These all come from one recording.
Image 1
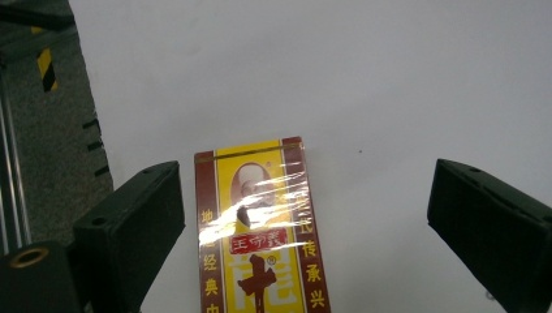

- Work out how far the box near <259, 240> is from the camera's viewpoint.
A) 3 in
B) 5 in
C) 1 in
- B) 5 in
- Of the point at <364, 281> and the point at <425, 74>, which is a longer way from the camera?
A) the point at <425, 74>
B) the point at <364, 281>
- A) the point at <425, 74>
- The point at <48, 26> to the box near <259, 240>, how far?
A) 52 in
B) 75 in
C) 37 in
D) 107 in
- A) 52 in
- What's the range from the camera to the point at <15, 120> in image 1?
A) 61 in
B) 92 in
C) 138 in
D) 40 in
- D) 40 in
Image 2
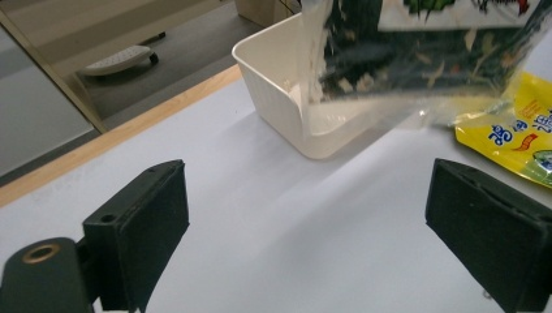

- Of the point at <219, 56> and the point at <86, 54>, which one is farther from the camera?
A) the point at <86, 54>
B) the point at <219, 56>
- B) the point at <219, 56>
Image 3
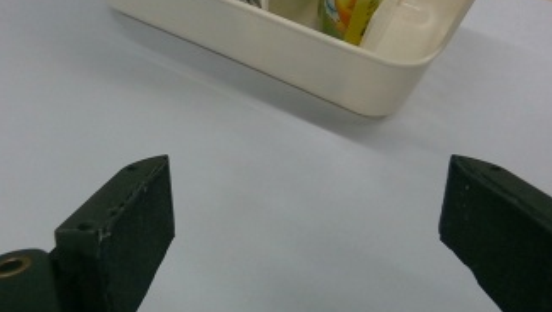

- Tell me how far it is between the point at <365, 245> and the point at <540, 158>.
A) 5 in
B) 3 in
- A) 5 in
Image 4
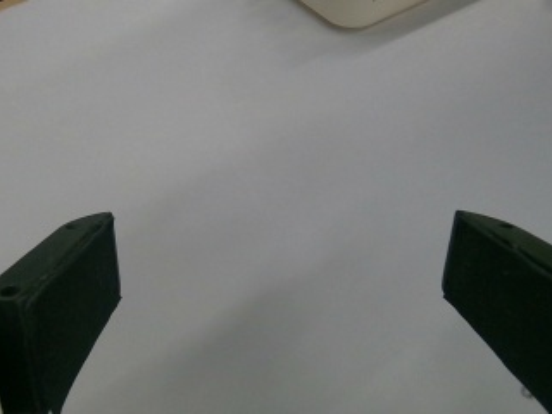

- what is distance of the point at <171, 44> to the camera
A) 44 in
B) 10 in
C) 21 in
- B) 10 in
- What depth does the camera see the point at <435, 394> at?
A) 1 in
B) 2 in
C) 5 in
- C) 5 in
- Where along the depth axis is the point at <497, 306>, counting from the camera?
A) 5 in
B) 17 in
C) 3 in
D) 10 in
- C) 3 in
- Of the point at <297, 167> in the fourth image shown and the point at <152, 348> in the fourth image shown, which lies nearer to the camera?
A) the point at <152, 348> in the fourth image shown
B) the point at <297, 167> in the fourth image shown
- A) the point at <152, 348> in the fourth image shown
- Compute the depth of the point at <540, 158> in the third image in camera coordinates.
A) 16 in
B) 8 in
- B) 8 in
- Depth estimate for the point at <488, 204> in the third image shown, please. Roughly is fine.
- 3 in
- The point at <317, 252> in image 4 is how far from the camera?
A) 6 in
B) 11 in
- A) 6 in
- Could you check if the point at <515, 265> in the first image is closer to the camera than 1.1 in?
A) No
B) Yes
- A) No
